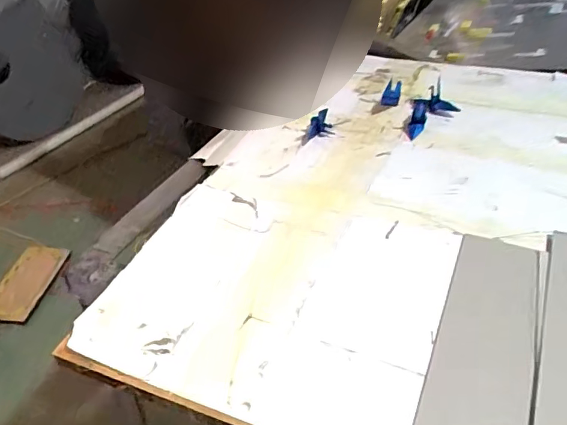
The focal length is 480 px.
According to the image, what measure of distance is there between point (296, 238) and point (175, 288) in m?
0.135

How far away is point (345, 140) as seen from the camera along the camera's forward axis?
25.71 inches

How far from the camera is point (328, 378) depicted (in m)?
0.373

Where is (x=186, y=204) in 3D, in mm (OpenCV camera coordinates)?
(-113, -9, 556)

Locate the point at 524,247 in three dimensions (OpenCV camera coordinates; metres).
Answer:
(0.239, 0.035, 0.472)

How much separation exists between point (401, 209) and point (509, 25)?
912mm

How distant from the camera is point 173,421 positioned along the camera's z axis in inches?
47.20

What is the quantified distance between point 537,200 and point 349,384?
12.90 inches

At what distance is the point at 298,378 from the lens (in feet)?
1.227

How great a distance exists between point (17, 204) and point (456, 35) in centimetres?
188.0

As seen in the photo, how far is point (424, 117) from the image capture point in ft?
2.188

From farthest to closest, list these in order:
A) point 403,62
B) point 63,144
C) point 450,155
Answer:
1. point 63,144
2. point 403,62
3. point 450,155

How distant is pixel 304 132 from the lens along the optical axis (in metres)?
0.677

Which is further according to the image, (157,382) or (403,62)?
(403,62)

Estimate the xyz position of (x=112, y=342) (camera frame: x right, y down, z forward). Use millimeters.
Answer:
(-145, 111, 406)

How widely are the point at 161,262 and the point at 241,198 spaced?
12.8 cm

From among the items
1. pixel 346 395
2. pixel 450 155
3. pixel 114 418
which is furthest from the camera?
pixel 114 418

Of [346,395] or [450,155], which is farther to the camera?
[450,155]

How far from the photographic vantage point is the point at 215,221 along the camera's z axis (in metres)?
0.530

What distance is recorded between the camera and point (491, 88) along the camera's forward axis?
75.9 cm

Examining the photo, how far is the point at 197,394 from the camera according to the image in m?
0.366

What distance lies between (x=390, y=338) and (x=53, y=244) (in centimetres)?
187.0

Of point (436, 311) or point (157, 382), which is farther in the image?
point (436, 311)
